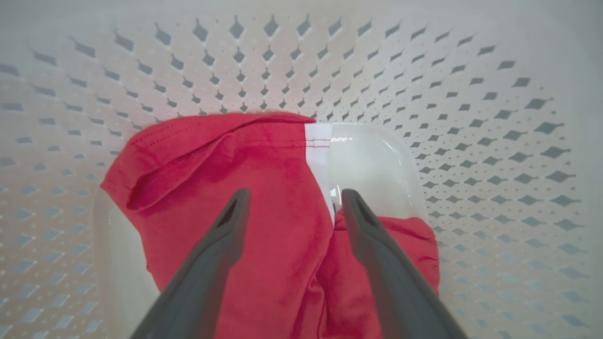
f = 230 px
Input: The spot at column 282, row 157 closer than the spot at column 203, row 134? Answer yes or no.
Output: No
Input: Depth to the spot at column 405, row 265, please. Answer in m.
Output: It's about 0.065 m away.
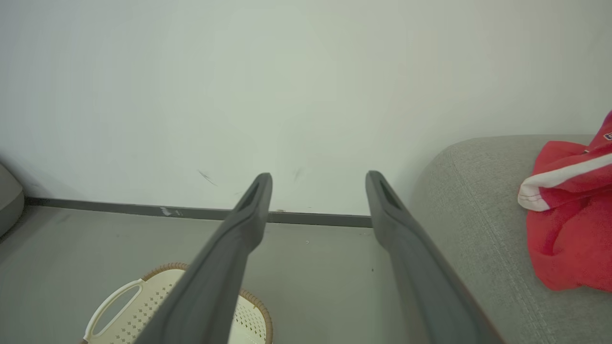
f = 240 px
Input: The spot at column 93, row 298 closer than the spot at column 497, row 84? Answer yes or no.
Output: No
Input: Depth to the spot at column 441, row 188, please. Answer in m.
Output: It's about 0.342 m away.
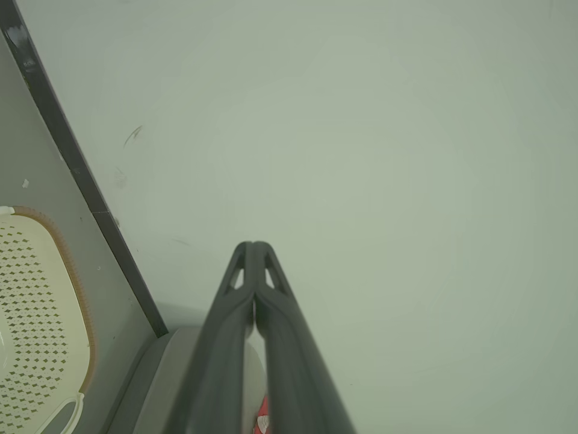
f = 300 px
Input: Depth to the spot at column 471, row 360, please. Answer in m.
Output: It's about 0.809 m away.
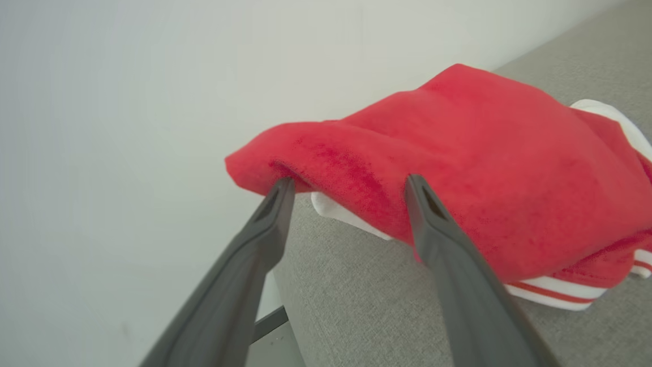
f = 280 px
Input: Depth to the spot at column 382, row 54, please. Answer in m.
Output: It's about 0.374 m away.
